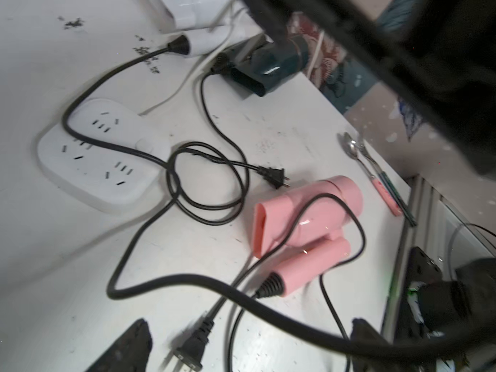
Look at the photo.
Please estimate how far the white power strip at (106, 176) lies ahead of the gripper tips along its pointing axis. Roughly 14.8 centimeters
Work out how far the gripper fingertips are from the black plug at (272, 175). Roughly 26.3 centimeters
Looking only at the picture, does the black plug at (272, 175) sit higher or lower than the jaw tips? Higher
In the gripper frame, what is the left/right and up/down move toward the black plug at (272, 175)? 3.5 centimeters right, 4.8 centimeters down
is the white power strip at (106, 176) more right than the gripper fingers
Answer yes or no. No
